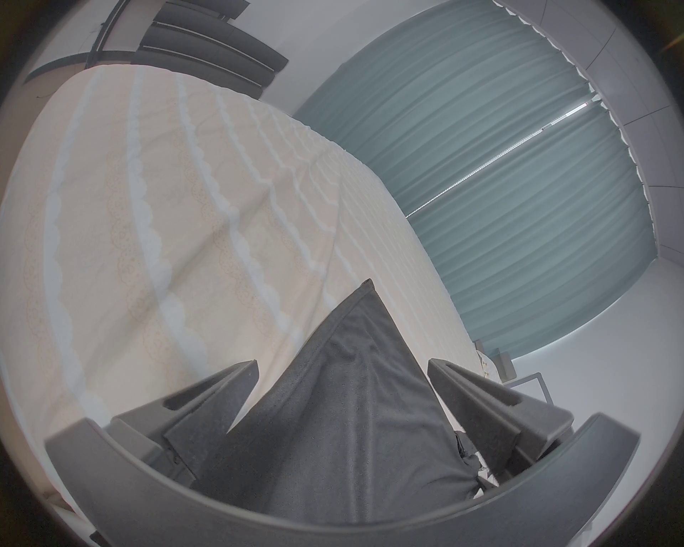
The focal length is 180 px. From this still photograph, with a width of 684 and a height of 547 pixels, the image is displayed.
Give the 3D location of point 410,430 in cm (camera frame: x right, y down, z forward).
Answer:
(9.7, 21.5, 19.6)

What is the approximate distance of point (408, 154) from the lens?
1.37 m

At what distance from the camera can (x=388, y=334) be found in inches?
10.56

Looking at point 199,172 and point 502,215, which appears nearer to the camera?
point 199,172

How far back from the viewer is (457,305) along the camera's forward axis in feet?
4.83

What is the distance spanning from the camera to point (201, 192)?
5.62 inches

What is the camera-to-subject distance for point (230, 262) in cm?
14.2

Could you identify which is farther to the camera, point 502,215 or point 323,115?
point 323,115

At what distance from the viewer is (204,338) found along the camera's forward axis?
103 mm

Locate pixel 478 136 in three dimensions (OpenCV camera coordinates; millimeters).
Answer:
(1114, -1105, 1043)

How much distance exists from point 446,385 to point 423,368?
0.31m

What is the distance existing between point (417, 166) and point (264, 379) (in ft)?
5.69

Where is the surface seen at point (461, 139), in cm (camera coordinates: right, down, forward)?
(98.5, -109.4, 112.2)

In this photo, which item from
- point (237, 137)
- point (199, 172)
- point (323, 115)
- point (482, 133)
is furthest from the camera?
point (323, 115)

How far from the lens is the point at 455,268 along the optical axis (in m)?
1.41

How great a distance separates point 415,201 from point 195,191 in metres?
1.60

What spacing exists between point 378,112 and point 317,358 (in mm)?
2049

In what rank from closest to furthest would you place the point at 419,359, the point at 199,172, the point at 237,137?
the point at 199,172 < the point at 237,137 < the point at 419,359

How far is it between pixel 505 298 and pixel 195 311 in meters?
1.95

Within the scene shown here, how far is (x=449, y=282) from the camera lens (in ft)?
4.77

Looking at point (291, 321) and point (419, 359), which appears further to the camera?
point (419, 359)

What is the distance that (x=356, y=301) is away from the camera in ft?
0.81

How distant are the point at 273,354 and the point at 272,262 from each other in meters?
0.09
